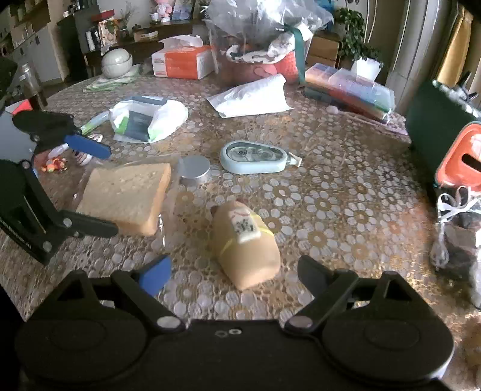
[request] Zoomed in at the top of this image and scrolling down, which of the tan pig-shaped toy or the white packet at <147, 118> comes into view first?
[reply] The white packet
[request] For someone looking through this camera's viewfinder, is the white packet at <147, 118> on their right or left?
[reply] Left
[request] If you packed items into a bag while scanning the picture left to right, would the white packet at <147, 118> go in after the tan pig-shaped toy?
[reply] No
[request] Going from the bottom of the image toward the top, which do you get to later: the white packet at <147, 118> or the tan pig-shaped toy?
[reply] The white packet
